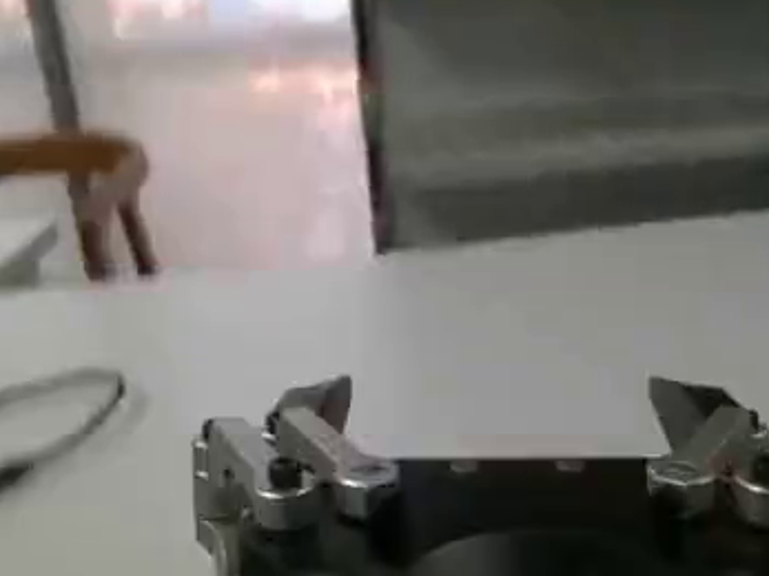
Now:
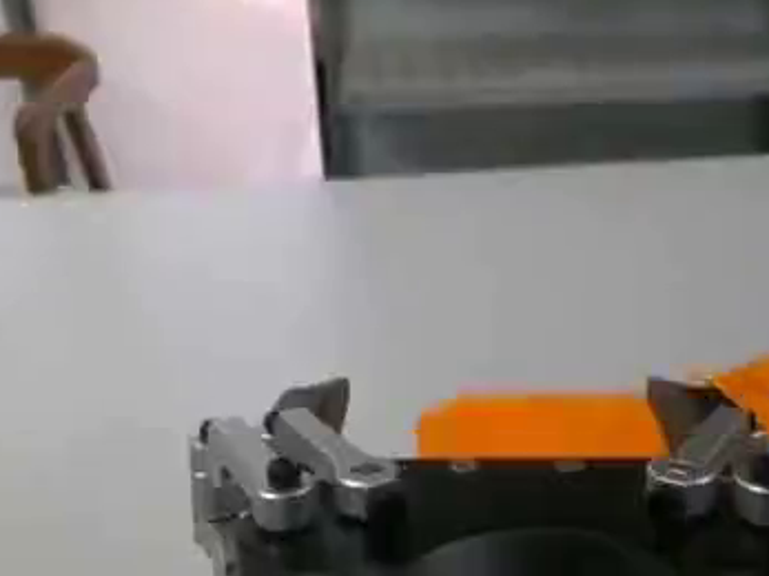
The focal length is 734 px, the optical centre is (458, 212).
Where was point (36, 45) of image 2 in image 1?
[87, 142]
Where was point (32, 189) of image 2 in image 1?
[94, 278]
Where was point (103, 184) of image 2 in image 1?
[153, 271]
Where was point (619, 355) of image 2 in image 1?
[748, 391]
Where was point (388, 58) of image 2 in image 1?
[428, 136]
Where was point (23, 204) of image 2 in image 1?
[136, 287]
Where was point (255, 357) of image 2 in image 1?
[408, 412]
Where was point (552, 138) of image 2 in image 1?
[585, 205]
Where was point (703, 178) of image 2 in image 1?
out of view
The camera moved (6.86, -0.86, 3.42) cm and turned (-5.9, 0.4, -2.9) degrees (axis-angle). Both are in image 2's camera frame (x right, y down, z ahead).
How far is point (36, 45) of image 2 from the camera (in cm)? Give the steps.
Match in image 1: (87, 142)
Lens distortion: small
Corrected for the turn = (87, 142) rotated by (5.9, -0.4, 2.9) degrees = (80, 45)
Parallax in x = 80 - 36 = 44 px
Pixels from centre = 80 - 458 = -378 px
Depth = (focal length * move right - pixels from centre * move ahead) / parallax = (734 * 6.86 - (-378) * 3.42) / 44 = (5035.24 - (-1292.76)) / 44 = 6328 / 44 = 143.8 cm
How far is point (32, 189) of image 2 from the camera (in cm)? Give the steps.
Match in image 1: (94, 278)
Lens distortion: small
Corrected for the turn = (94, 278) rotated by (5.9, -0.4, 2.9) degrees = (88, 184)
Parallax in x = 88 - 32 = 56 px
Pixels from centre = 88 - 458 = -370 px
Depth = (focal length * move right - pixels from centre * move ahead) / parallax = (734 * 6.86 - (-370) * 3.42) / 56 = (5035.24 - (-1265.4)) / 56 = 6300.64 / 56 = 112.5 cm
